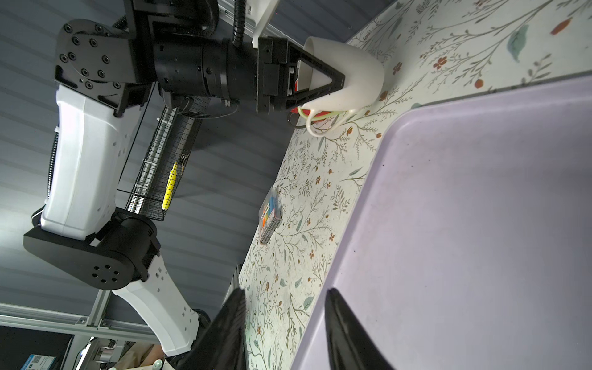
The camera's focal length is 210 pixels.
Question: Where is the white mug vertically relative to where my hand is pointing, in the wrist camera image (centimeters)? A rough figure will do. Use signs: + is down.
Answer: -9

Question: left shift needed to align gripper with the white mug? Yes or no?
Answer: no

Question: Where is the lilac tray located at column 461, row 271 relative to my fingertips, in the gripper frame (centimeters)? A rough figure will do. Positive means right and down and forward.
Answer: 13, 4, 4

